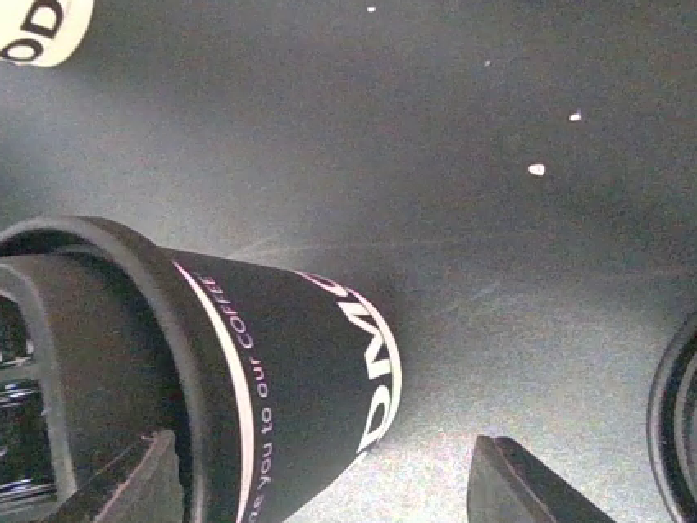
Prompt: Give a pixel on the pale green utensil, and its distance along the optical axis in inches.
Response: I can't answer that: there isn't a pale green utensil in the photo.

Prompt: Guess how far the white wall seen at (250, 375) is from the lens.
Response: The camera can't see the white wall from here.

Prompt: Hey, which is nearer the camera, the spot at pixel (343, 145) or the spot at pixel (601, 325)?
Response: the spot at pixel (601, 325)

Prompt: From this vantage point, how far off is the black printed cup seen at (282, 395)?
Response: approx. 5.0 in

